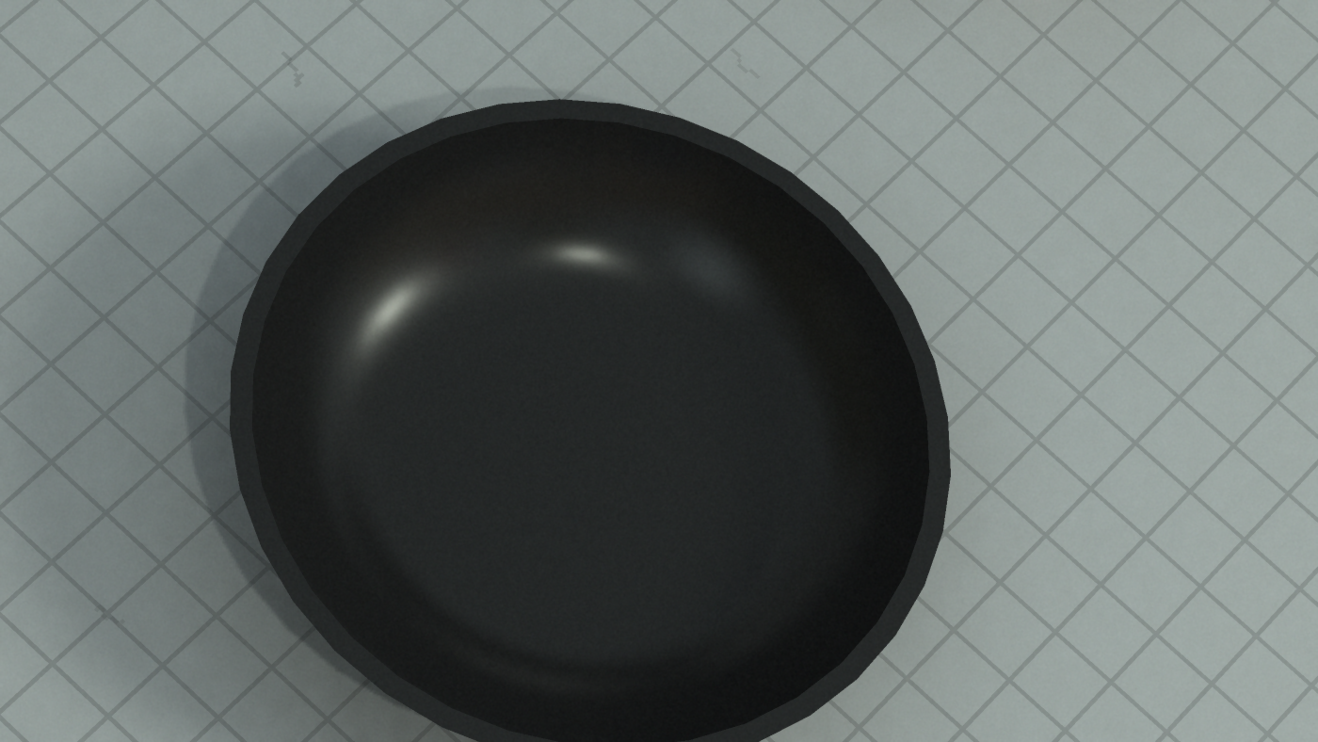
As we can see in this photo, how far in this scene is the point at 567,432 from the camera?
664 millimetres

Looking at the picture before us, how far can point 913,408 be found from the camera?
0.66m

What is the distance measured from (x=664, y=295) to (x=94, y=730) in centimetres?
10.3

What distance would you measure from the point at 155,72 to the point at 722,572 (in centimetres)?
10.8

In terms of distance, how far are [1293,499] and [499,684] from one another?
123 millimetres

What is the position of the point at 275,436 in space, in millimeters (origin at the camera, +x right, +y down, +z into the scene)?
(-51, 9, 642)

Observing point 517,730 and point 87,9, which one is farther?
point 87,9

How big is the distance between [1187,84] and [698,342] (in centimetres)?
9.2

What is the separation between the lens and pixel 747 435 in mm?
669

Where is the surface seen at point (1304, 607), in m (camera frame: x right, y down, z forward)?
(0.091, 0.034, 0.679)

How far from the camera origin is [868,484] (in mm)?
660

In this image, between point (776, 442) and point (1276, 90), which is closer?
point (776, 442)

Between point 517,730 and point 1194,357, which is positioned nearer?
point 517,730

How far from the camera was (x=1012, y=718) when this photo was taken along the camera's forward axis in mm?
663

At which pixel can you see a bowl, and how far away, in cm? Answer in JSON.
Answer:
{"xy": [589, 429], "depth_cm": 66.4}

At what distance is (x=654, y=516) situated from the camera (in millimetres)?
661

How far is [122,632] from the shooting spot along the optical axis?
0.64 metres

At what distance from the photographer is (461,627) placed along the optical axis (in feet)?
2.12
